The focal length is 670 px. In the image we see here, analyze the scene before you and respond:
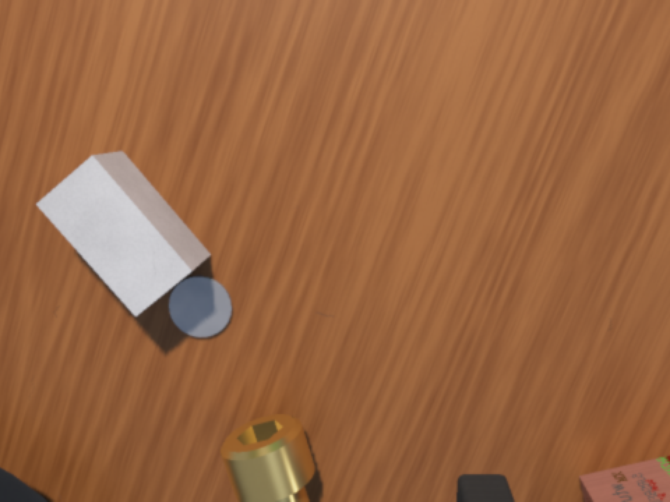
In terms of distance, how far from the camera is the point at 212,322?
255mm

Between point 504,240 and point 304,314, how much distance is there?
79mm

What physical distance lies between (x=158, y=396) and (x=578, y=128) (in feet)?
0.611

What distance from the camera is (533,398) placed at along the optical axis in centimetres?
25.6

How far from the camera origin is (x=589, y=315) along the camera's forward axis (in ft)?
0.815

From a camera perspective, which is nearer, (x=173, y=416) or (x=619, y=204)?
(x=619, y=204)

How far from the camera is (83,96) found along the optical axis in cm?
24.3

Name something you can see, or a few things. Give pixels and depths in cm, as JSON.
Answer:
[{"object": "coin", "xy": [200, 306], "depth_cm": 25.4}, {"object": "block", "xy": [123, 229], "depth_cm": 22.4}]

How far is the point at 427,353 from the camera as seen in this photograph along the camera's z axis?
0.255 metres

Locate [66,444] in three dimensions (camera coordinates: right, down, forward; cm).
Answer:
(-10.7, 7.7, 27.0)

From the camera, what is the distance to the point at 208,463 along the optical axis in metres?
0.269

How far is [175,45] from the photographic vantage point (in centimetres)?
23.7

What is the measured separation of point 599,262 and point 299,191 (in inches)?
4.44

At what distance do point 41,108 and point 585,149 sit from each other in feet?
0.639

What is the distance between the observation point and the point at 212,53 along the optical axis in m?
0.237

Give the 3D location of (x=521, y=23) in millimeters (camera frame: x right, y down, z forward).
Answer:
(64, -78, 229)
